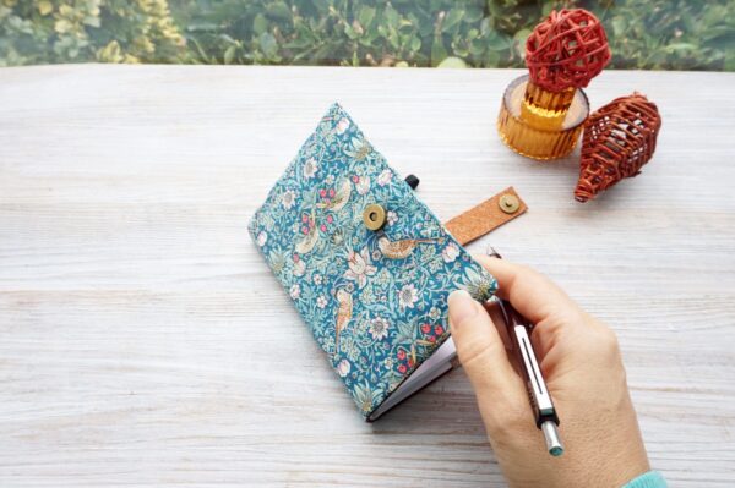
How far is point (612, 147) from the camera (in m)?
0.365
